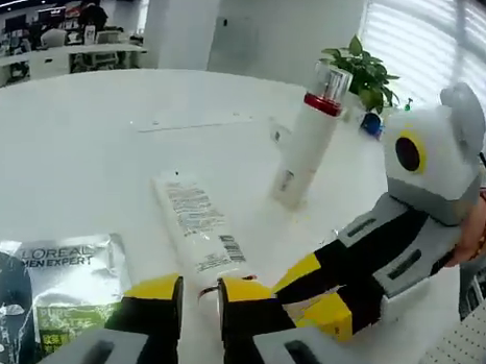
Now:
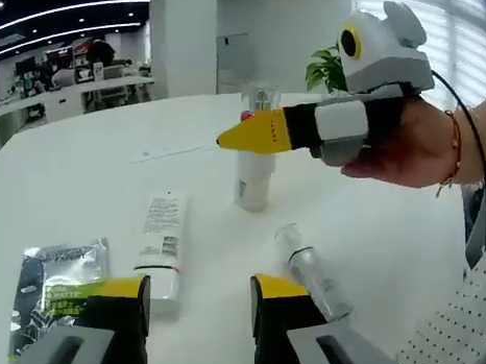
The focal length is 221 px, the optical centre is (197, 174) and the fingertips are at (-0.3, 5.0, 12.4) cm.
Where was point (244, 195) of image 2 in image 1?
[287, 188]
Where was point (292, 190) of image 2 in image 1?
[331, 185]
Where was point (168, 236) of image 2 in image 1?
[223, 235]
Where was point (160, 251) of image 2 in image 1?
[227, 258]
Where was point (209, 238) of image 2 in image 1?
[251, 237]
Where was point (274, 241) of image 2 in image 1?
[317, 244]
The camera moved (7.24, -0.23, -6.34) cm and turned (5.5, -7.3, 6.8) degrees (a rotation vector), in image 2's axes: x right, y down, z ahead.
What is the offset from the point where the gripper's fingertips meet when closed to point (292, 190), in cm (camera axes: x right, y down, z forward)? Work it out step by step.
In image 1: (331, 185)
Lens distortion: too large to triangulate
Estimated depth ≈ 33.7 cm
Right of the camera ≈ 15.5 cm
Down from the camera ≈ 2.5 cm
Offset = (right, down, depth) - fingertips = (15.5, 2.5, 33.7) - (-0.3, 5.0, 12.4) = (15.8, -2.5, 21.3) cm
Between the fingers? no
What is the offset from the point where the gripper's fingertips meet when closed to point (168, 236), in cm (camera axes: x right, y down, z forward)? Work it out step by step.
In image 1: (223, 235)
Lens distortion: small
Corrected for the turn = (223, 235) rotated by (-5.5, 7.3, -6.8) degrees = (262, 255)
Shift in x = 262 - 168 = 94 px
Pixels from centre = 262 - 197 = 65 px
Depth = (focal length · move right - pixels from centre · move ahead) / shift = (221 · 7.24 - 65 · (-6.34)) / 94 = (1600.04 - (-412.1)) / 94 = 2012.14 / 94 = 21.4 cm
Right of the camera = (x - centre x) · depth / focal length = (168 - 197) · 21.4 / 221 = -2.8 cm
Down from the camera = (y - centre y) · depth / focal length = (236 - 174) · 21.4 / 221 = 6.0 cm
Offset = (right, down, depth) - fingertips = (-2.8, 6.0, 21.4) - (-0.3, 5.0, 12.4) = (-2.5, 1.0, 9.0) cm
Between the fingers? no
